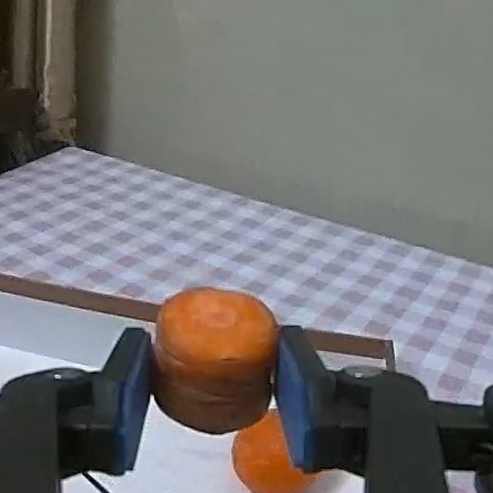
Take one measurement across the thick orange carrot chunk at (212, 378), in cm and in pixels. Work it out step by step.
Real size ≈ 3.0 cm
Endpoints: (208, 434), (220, 288)
Size in the image = √((220 − 208)² + (434 − 288)²) = 146 px
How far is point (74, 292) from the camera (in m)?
0.346
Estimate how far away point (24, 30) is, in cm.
71.1
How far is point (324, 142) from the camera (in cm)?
61.1
